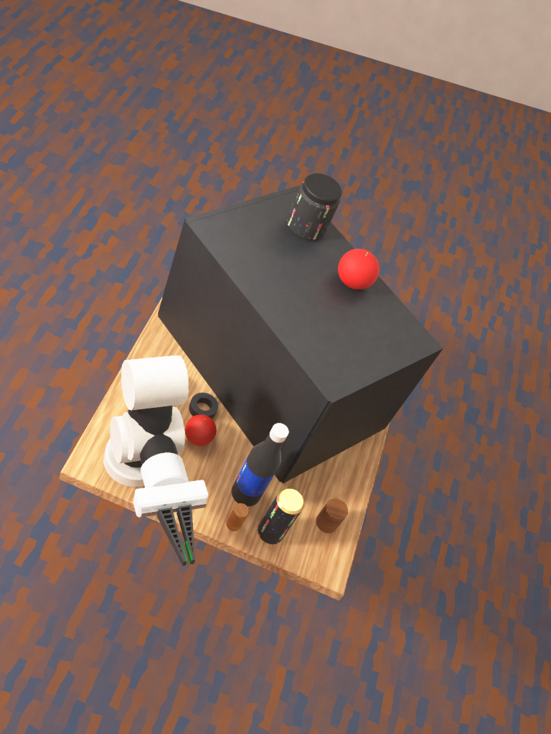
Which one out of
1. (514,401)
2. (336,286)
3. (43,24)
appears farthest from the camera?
(43,24)

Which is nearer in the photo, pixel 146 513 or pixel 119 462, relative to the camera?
pixel 146 513

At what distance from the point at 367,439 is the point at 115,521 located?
2.871ft

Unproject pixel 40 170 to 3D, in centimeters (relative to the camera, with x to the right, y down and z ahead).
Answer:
(-85.7, -71.5, 307.5)

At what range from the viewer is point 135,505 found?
4.644 feet

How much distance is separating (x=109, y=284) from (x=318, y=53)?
1.938 meters

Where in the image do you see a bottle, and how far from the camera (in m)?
[260, 467], 1.526 m

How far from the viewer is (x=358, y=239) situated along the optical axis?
132.44 inches

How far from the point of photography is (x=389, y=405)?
67.58 inches

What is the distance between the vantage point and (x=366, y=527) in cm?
257.2

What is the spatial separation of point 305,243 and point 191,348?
1.080 feet

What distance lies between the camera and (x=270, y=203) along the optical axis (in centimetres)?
173.7

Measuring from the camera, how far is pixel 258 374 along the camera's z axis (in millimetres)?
1615

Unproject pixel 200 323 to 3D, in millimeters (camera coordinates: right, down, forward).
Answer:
(-153, -89, 1720)

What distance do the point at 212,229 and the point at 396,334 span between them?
41.0 centimetres

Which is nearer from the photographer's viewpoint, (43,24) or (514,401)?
(514,401)

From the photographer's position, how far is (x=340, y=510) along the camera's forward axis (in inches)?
63.79

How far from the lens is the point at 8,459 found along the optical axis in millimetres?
2362
